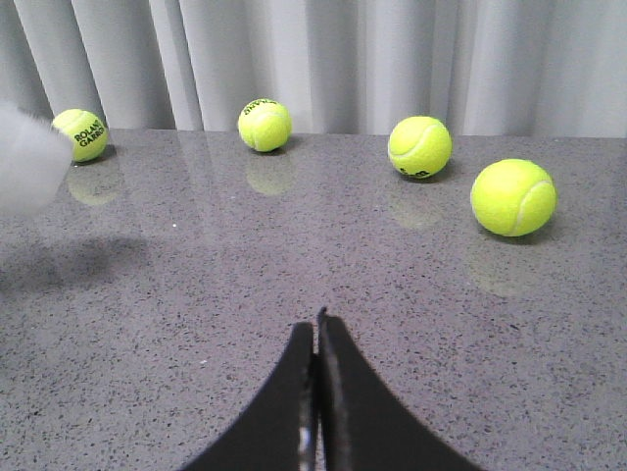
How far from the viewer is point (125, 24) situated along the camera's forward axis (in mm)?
687

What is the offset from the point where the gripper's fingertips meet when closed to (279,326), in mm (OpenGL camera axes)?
(-25, -42, -234)

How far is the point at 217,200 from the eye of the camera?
1.723 feet

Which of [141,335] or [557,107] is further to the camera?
[557,107]

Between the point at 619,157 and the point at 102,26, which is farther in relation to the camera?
the point at 102,26

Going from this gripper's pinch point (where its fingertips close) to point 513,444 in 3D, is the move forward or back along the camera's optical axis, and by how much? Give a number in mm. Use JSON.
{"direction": "forward", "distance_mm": 145}

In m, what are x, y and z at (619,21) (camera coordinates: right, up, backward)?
(0.344, 0.226, -0.540)

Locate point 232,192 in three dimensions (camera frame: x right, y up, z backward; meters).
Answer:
(-0.087, 0.035, -0.539)

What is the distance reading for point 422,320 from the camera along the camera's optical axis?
346 mm

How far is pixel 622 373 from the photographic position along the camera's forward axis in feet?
0.968

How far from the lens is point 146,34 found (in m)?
0.703

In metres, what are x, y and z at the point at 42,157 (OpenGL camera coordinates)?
(-0.195, 0.048, -0.354)

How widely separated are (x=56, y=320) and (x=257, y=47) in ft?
1.488

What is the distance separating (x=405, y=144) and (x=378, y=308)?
0.707 ft

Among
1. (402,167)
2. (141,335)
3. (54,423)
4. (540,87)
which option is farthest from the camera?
(540,87)

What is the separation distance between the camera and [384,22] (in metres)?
0.597

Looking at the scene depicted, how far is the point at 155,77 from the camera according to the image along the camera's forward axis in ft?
2.414

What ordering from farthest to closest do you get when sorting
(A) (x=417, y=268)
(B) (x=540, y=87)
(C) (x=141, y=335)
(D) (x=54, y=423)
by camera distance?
1. (B) (x=540, y=87)
2. (A) (x=417, y=268)
3. (C) (x=141, y=335)
4. (D) (x=54, y=423)

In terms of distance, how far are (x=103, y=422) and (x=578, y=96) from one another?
61.5 centimetres

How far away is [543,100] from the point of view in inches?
24.57

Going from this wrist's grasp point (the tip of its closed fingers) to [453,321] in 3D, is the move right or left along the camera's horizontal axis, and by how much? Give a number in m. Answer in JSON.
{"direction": "right", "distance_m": 0.098}

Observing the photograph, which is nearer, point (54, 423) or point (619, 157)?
point (54, 423)

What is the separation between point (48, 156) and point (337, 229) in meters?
0.246

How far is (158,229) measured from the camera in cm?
48.2

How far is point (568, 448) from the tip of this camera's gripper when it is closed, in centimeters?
21.3

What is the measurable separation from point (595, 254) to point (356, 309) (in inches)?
8.12

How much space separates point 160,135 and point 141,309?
39.6 centimetres
